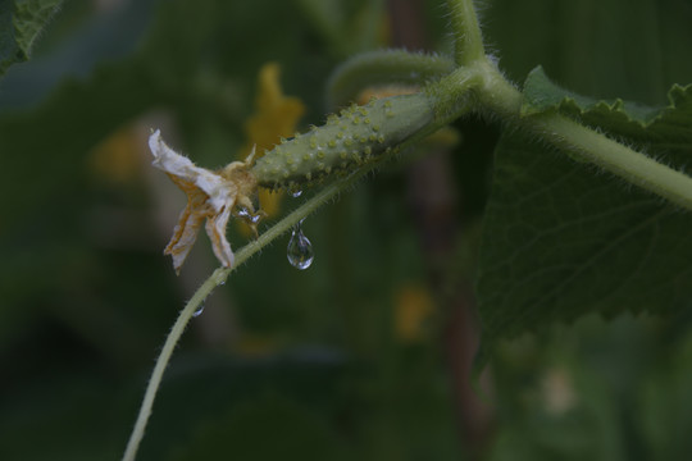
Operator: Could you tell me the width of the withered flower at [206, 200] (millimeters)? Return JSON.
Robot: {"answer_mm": 18}
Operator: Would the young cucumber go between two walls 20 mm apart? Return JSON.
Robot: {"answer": true}
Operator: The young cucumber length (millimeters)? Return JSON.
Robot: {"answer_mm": 30}
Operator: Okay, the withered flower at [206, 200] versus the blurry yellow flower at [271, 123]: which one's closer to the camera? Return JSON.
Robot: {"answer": "withered flower"}
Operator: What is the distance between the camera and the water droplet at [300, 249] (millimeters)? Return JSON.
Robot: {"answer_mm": 234}
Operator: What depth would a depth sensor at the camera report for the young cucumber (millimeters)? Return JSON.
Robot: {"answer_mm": 216}
